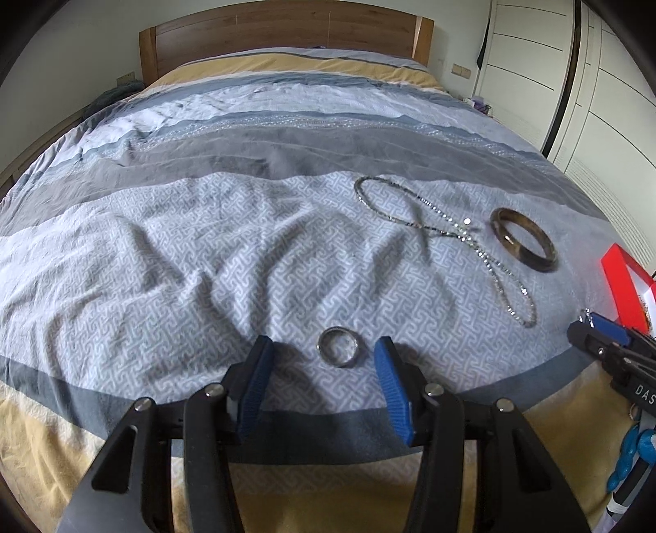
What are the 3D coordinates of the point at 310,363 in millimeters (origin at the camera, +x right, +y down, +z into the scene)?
(-6, 37, 104)

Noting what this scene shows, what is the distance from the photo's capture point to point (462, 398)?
9.7cm

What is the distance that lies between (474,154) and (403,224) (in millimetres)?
243

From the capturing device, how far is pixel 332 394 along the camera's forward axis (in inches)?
3.77

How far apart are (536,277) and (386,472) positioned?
17.4 centimetres

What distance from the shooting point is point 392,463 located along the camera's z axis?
0.255ft

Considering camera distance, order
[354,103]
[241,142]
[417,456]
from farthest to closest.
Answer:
[354,103]
[241,142]
[417,456]

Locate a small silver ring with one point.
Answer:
(339,347)

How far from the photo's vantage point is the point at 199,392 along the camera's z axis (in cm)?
6.9

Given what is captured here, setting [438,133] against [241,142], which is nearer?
[241,142]

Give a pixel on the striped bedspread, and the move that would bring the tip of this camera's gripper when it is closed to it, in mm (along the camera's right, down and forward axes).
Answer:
(205, 246), offset (-72, -53, 9)

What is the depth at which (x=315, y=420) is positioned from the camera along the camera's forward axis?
8.8cm

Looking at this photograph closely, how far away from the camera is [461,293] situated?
0.442ft

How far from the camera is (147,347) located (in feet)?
0.31

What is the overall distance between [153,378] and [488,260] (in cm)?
21.1

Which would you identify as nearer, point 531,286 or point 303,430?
point 303,430

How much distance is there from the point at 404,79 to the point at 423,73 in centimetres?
19.0

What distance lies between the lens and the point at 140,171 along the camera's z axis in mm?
204

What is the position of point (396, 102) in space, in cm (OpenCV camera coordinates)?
(17.0, -40.8, 47.3)
